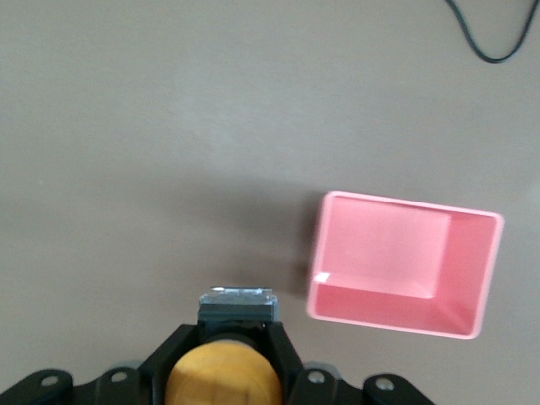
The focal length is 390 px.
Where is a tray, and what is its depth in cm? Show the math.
Pixel: (476, 265)
Endpoints: (312, 252), (490, 278)
Size in the image = √((490 − 312)² + (278 − 252)²) = 180 px
Physical size ≈ 15.1 cm
Distance from the camera = focal length × physical size ÷ size in the image = 390 × 15.1 ÷ 180 = 32.7 cm
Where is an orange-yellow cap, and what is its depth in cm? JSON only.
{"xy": [225, 397], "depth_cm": 12.0}
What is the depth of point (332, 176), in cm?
37.8
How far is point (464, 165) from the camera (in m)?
0.376
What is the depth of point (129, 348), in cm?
40.2
